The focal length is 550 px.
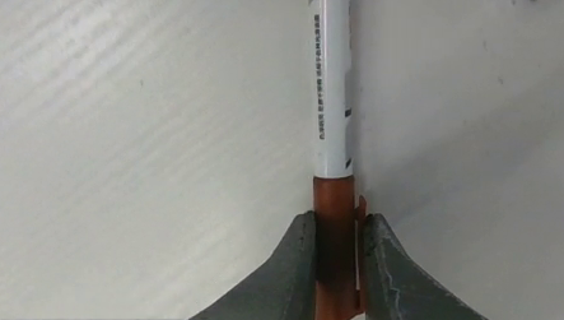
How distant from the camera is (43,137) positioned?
0.153 meters

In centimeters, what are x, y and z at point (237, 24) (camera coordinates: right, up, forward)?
(-1.1, 3.4, 14.3)

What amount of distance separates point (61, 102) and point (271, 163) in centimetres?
5.7

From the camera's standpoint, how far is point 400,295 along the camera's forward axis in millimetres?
87

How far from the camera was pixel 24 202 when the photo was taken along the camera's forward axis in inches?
6.20

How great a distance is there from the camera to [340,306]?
0.442 ft

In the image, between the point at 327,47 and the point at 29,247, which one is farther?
the point at 29,247

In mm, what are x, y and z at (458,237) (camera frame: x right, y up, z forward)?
(50, -22, 150)

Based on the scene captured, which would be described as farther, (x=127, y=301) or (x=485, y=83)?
(x=127, y=301)

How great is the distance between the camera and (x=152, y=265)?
158 millimetres

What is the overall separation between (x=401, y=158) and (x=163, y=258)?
71 millimetres

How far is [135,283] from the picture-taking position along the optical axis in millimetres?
160

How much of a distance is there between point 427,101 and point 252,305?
3.19 inches

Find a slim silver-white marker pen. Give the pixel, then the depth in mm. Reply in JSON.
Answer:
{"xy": [329, 46], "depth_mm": 135}

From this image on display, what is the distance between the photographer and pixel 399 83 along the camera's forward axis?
14.2 cm

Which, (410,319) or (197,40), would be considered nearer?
(410,319)

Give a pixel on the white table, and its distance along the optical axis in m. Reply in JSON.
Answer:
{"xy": [65, 84], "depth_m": 0.150}

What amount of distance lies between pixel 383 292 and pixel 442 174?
0.066 meters

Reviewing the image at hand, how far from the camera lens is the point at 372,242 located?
0.394ft
